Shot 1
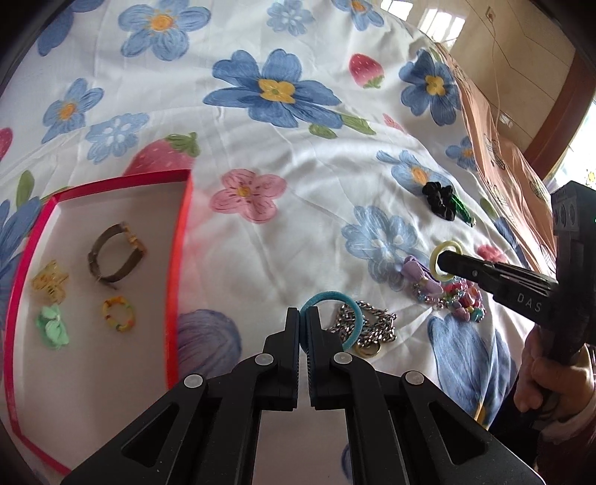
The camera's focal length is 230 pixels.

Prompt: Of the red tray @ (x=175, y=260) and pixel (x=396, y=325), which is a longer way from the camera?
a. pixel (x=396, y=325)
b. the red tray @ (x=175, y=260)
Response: a

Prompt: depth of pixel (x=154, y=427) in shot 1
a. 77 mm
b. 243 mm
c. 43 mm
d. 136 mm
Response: c

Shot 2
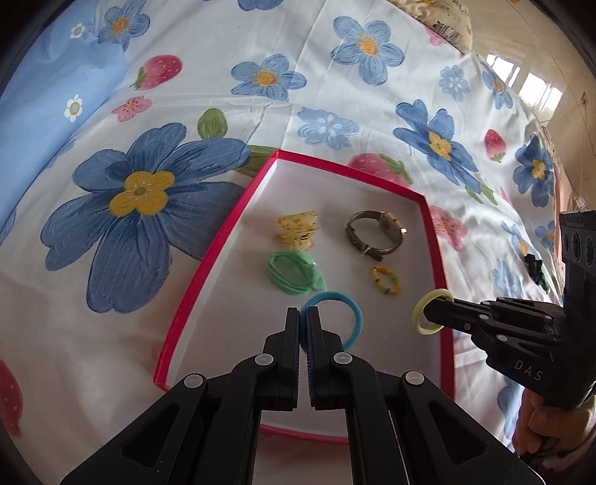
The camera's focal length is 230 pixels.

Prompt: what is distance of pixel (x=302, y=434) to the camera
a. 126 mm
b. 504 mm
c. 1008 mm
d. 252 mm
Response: a

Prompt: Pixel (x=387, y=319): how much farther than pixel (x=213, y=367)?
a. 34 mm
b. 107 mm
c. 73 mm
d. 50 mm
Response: d

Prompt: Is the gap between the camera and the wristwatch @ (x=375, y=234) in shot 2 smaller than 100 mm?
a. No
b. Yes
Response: a

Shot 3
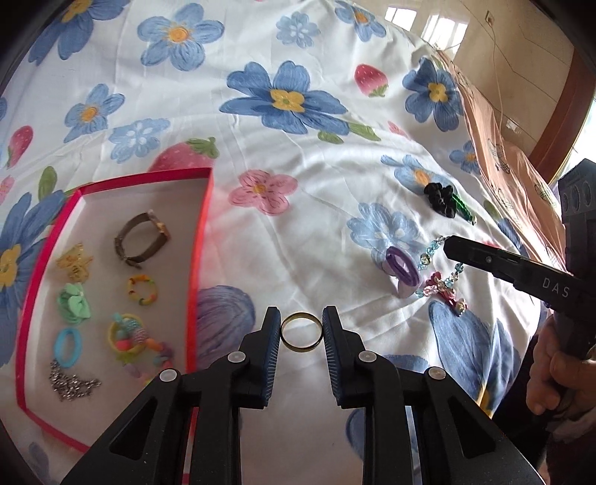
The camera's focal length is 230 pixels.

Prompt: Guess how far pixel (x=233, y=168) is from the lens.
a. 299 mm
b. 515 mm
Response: a

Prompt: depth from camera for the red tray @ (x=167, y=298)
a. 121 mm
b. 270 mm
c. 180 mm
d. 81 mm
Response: c

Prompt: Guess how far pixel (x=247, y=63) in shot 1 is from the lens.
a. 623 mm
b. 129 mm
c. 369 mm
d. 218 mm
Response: c

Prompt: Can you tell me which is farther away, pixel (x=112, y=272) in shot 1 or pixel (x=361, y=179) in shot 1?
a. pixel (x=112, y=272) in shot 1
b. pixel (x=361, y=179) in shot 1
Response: b

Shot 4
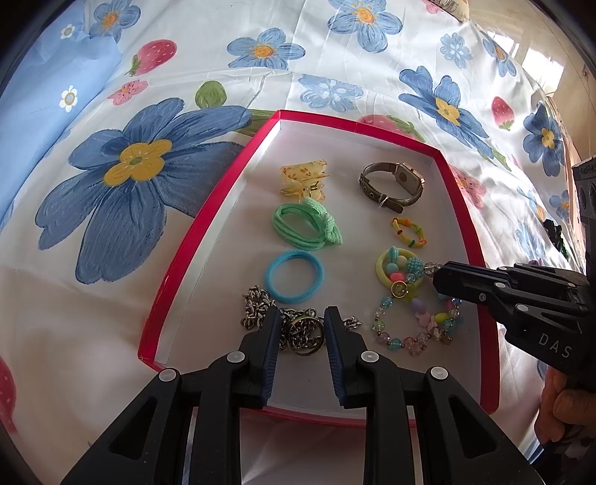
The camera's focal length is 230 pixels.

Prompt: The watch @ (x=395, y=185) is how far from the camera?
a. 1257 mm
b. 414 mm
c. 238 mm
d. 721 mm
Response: c

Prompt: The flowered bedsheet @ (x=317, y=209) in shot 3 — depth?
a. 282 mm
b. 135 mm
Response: a

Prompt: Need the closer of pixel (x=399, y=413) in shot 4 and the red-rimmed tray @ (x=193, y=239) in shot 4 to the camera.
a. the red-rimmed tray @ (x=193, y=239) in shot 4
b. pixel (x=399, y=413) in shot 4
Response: b

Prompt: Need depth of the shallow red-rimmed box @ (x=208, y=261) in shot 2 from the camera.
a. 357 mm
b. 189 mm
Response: b

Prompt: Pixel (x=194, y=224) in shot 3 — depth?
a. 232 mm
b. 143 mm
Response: a

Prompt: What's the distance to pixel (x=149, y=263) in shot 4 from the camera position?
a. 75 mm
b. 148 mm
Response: b

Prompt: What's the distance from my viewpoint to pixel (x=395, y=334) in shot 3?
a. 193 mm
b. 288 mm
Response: a

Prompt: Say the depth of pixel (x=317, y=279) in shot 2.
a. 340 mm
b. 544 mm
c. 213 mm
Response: c

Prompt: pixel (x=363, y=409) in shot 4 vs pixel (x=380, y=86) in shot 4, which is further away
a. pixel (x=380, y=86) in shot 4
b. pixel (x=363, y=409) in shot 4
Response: a

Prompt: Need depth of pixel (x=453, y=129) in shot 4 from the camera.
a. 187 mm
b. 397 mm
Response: b

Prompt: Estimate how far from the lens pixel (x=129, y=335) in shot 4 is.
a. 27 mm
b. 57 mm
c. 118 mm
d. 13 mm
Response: c

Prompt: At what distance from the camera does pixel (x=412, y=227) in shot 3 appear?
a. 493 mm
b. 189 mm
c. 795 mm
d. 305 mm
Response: d

